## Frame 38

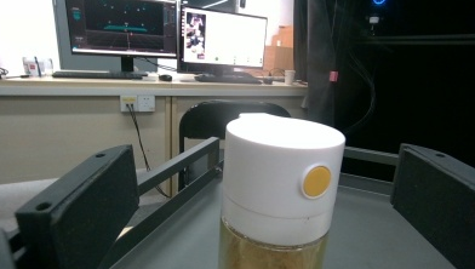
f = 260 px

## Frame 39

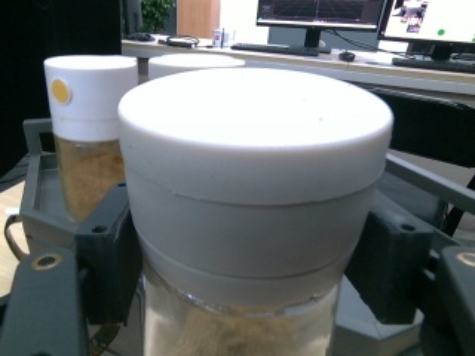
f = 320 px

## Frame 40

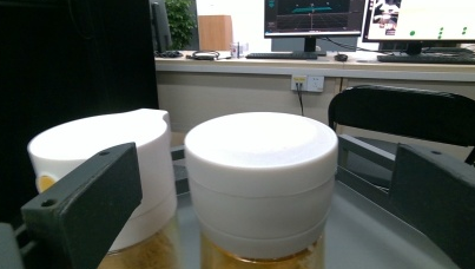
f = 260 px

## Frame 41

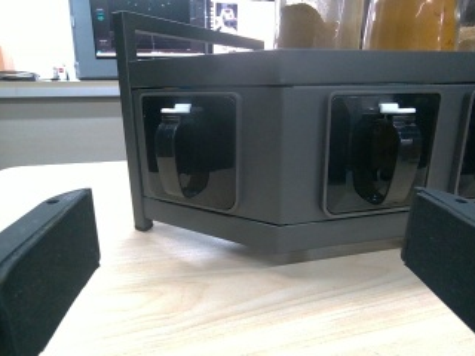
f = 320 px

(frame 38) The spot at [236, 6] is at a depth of 11.7ft.
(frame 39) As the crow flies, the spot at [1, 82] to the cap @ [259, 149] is 5.6ft.
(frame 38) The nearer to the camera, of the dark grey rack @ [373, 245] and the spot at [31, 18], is the dark grey rack @ [373, 245].
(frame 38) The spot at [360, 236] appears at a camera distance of 0.9ft.
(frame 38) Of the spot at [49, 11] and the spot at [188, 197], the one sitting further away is the spot at [49, 11].
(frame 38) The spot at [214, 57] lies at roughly 6.0ft from the camera.
